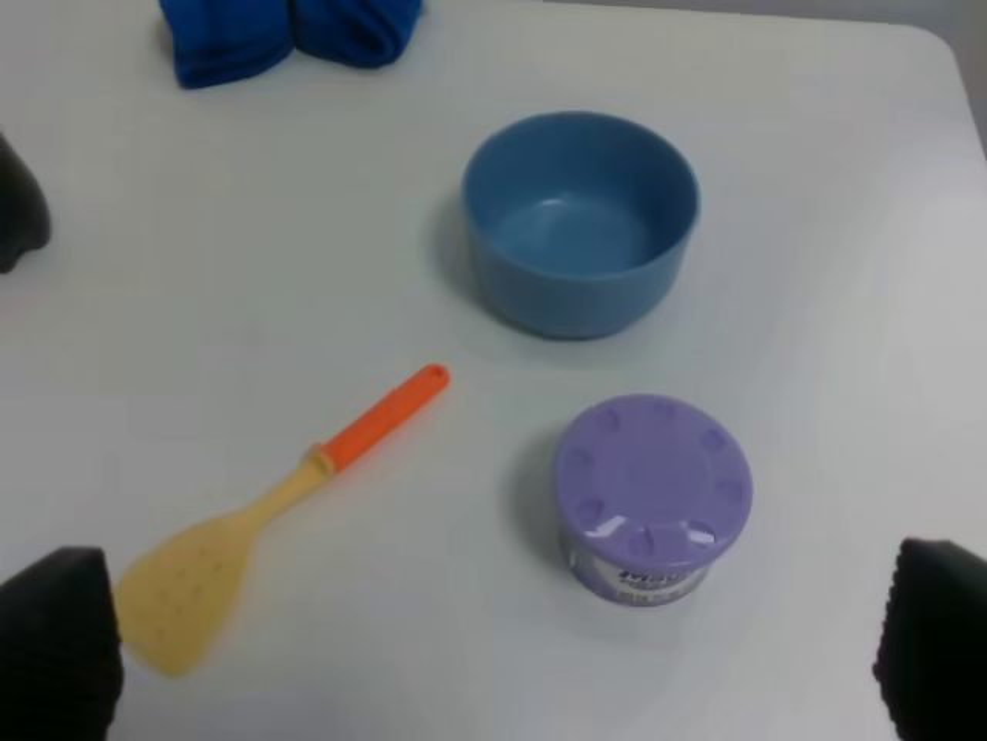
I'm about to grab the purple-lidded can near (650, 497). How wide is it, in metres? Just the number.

0.073

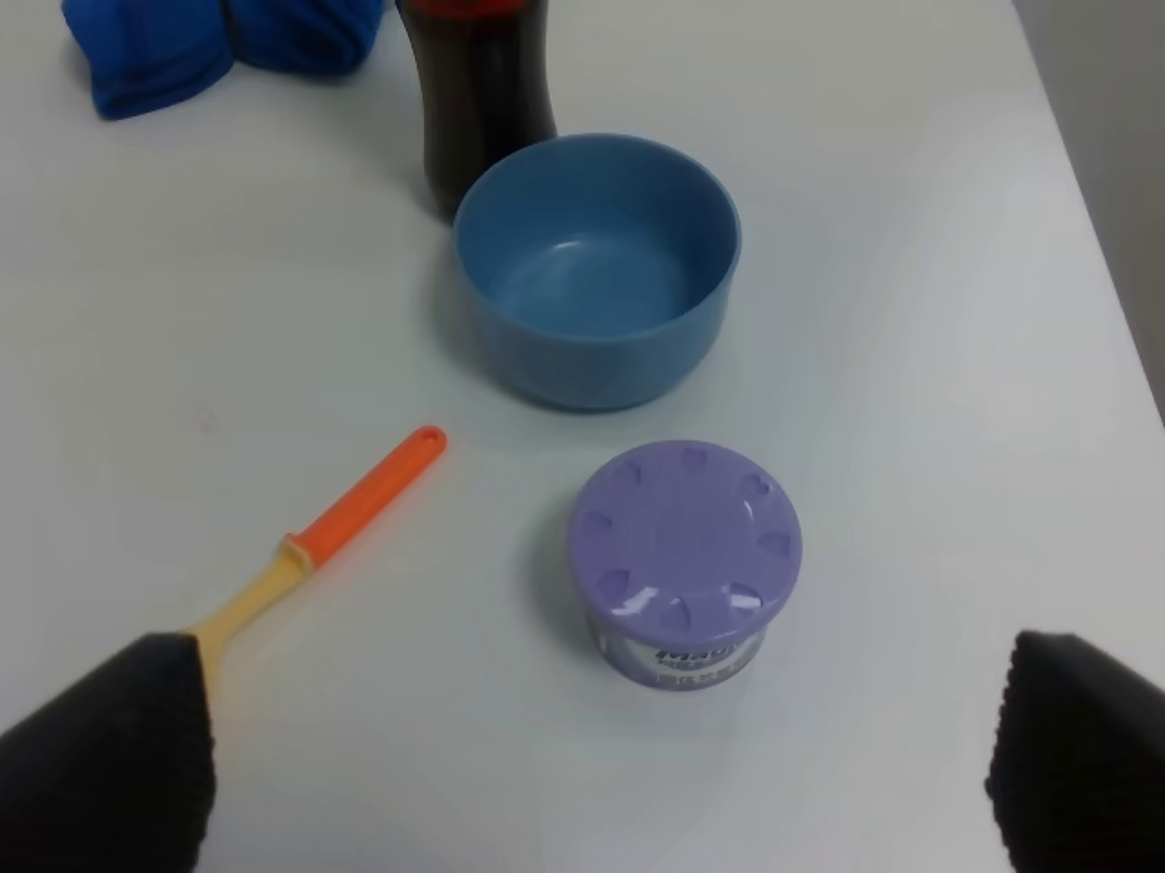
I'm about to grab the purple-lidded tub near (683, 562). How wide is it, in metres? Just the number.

0.075

